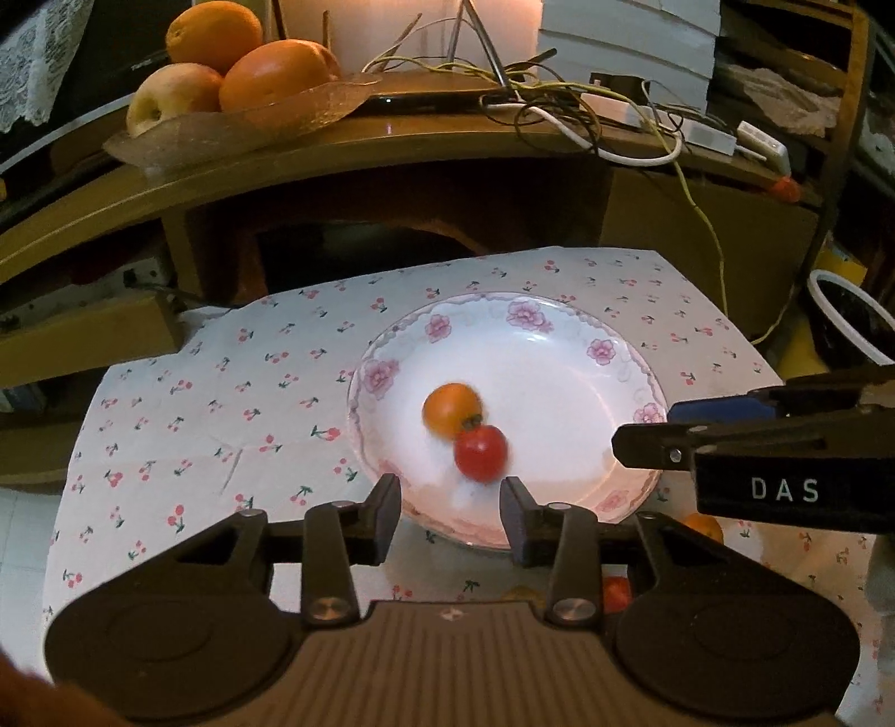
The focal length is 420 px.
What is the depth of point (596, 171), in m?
0.370
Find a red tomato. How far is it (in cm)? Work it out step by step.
Pixel: (480, 450)
Edge pixels: (481, 425), (481, 482)
Apparent size = 482 - 425 = 57 px
Real size ~ 3.0 cm
Distance = focal length * real size / apparent size = 420 * 3.0 / 57 = 22.1 cm
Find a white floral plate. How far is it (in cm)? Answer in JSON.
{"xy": [554, 377], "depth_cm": 27.2}
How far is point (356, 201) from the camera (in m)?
0.382
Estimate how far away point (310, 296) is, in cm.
34.3
